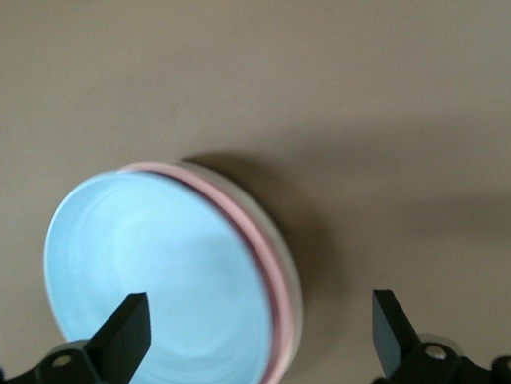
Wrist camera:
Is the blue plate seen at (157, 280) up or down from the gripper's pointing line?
It's down in the gripper's frame.
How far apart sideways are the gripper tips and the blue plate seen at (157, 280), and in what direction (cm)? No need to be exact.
Something like 9 cm left.
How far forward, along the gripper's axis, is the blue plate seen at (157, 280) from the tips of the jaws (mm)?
Around 121 mm to go.
